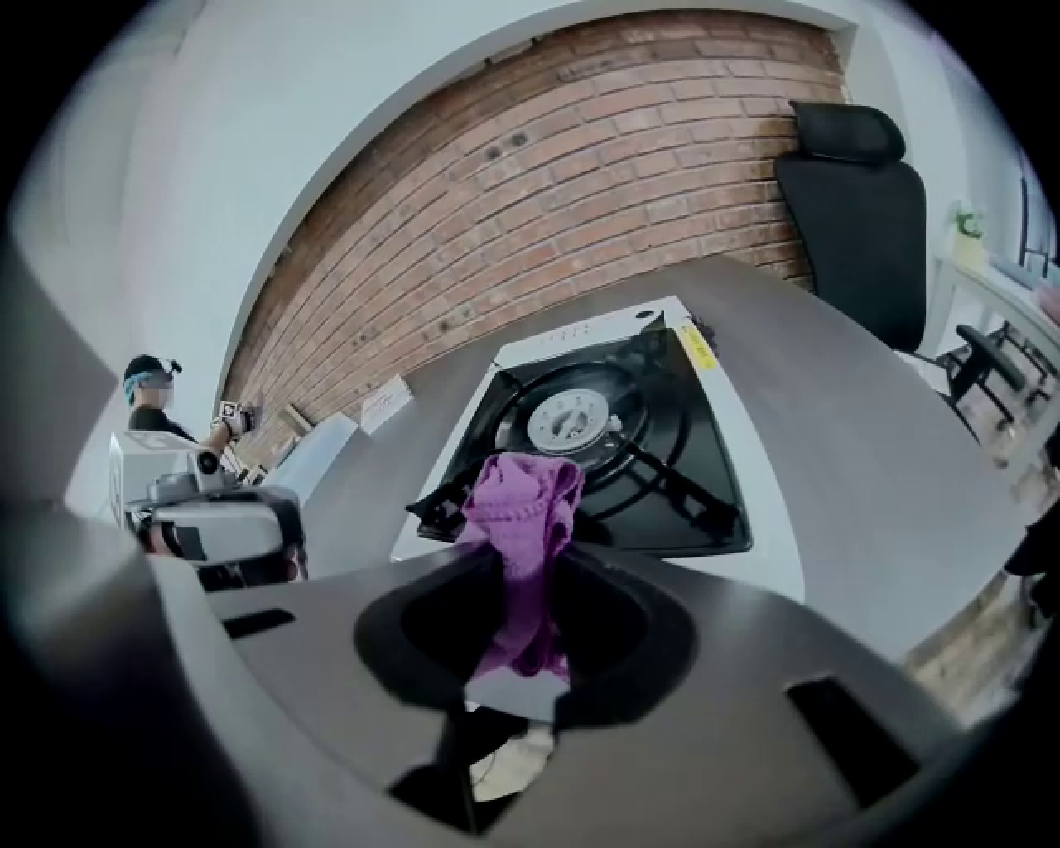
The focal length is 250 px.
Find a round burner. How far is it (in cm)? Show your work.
Location: (573, 416)
Edges: (530, 439), (607, 405)
Size in the image = sqrt((607 - 530)^2 + (439 - 405)^2) = 84 px
True size ≈ 6.7 cm
Depth = focal length * true size / size in the image = 250 * 6.7 / 84 = 19.9 cm
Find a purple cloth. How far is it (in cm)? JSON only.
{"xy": [522, 527], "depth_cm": 9.5}
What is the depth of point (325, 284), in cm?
70.6
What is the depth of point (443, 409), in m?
0.530
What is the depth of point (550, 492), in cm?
10.6
